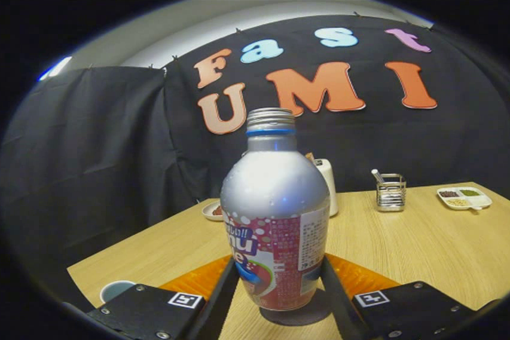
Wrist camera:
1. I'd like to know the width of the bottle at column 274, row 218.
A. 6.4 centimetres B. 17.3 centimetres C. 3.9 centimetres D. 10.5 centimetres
A
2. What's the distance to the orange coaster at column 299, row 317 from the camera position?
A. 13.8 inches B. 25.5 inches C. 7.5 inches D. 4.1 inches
C
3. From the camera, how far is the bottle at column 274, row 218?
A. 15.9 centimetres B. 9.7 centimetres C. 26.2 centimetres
B
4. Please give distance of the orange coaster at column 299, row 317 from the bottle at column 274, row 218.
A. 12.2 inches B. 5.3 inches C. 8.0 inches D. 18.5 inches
C
